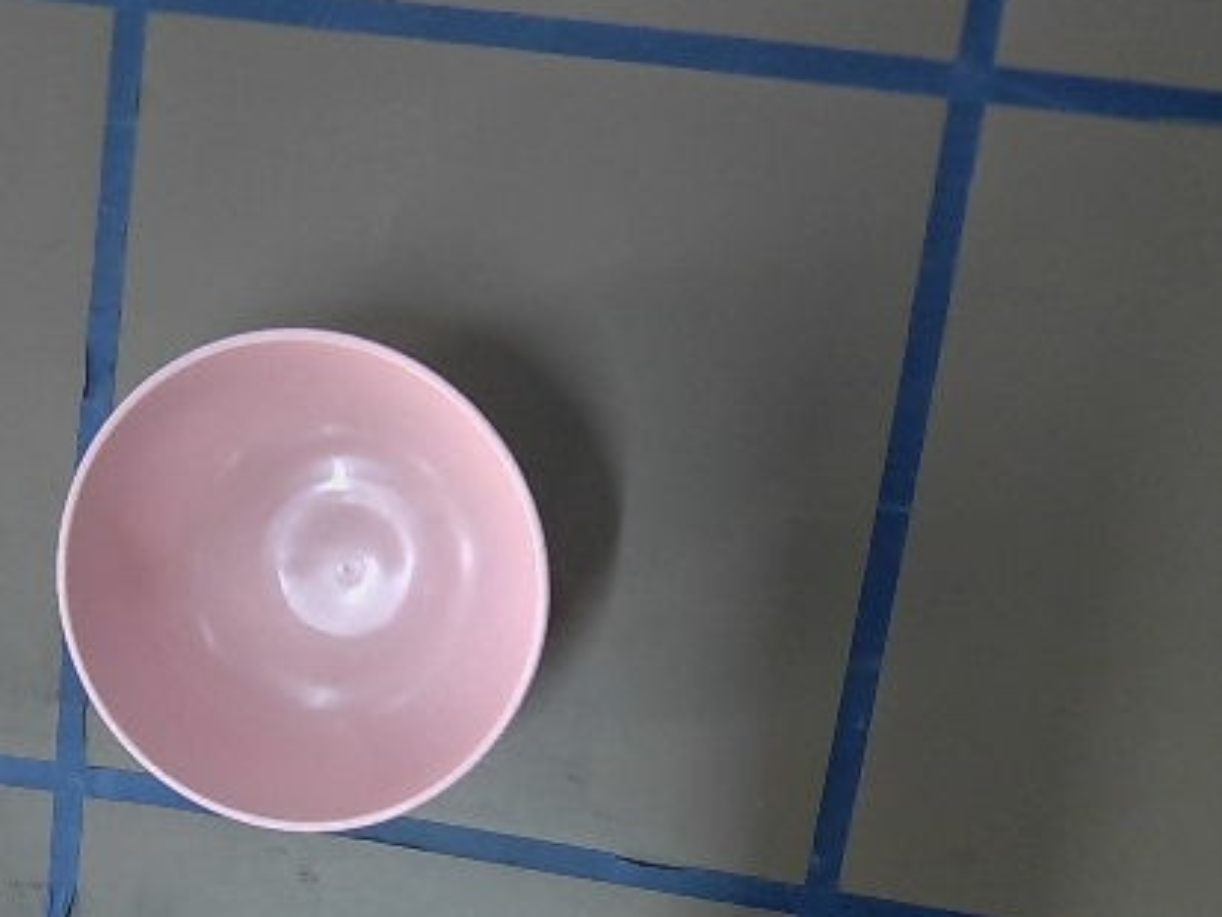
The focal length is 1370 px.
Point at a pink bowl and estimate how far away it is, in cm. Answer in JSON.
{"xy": [303, 563], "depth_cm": 41.5}
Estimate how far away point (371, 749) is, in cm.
39.8
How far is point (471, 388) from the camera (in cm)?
40.7
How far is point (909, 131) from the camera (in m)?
0.379
